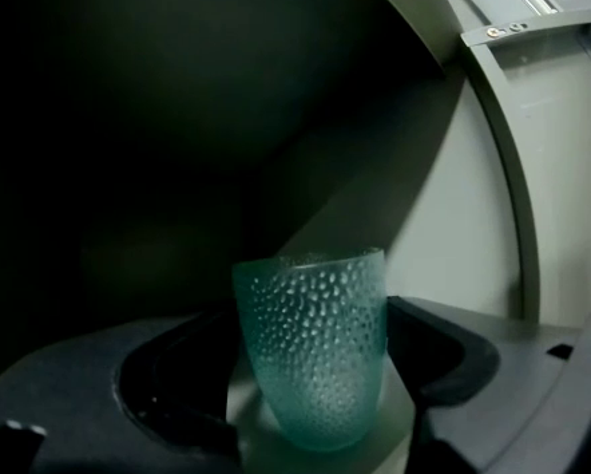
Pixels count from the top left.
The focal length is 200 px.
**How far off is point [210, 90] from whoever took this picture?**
14 cm

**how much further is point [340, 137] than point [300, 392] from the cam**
9 cm

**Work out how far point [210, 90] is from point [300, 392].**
21 cm

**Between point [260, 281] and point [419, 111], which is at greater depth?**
point [419, 111]

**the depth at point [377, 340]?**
8 cm

